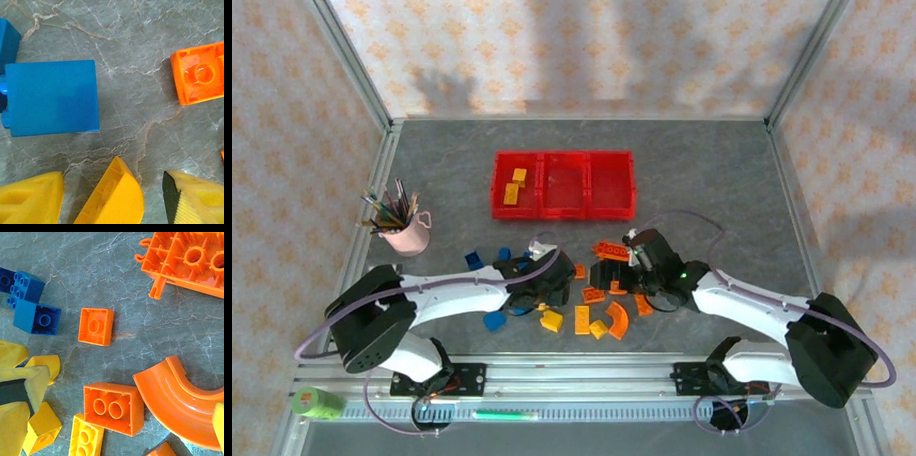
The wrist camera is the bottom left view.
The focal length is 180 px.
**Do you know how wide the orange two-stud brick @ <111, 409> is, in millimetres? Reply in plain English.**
The width across the orange two-stud brick @ <111, 409> works out to 35 mm.

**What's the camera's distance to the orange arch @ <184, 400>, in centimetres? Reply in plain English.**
Measured from the camera, the orange arch @ <184, 400> is 12.0 cm away.

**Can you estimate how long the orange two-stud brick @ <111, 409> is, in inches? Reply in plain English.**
Physically, the orange two-stud brick @ <111, 409> is about 2.0 in in length.

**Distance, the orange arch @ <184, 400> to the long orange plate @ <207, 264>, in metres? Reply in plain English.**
The orange arch @ <184, 400> and the long orange plate @ <207, 264> are 0.087 m apart.

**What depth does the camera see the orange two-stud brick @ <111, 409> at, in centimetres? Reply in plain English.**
In camera coordinates, the orange two-stud brick @ <111, 409> has a depth of 14.3 cm.

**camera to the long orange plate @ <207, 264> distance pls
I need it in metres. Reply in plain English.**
The camera is separated from the long orange plate @ <207, 264> by 0.111 m.

